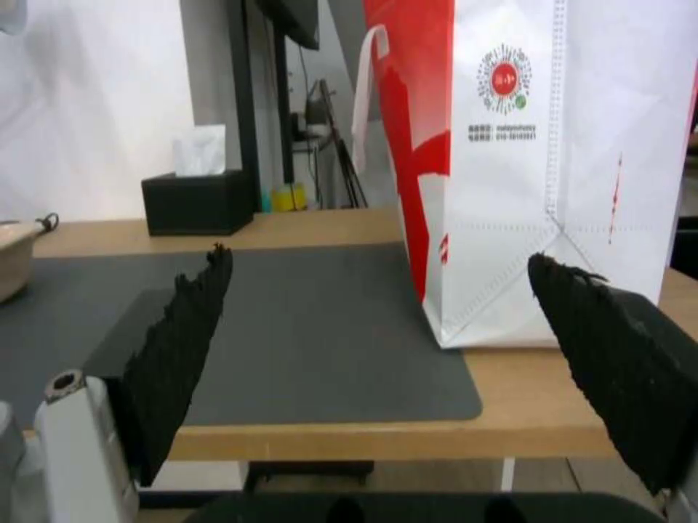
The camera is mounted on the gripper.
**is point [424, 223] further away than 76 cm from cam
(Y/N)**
N

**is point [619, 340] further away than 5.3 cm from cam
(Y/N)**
Y

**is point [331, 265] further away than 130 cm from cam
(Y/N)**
N

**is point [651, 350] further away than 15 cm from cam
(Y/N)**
N

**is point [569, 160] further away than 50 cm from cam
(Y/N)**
N

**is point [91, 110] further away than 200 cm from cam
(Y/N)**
N

